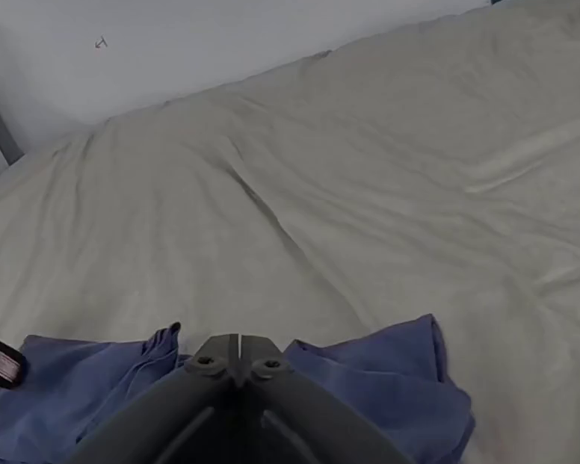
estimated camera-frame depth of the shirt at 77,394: 30.0 cm
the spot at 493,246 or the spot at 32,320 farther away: the spot at 32,320
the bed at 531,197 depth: 37.7 cm
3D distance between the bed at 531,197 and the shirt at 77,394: 43.9 cm
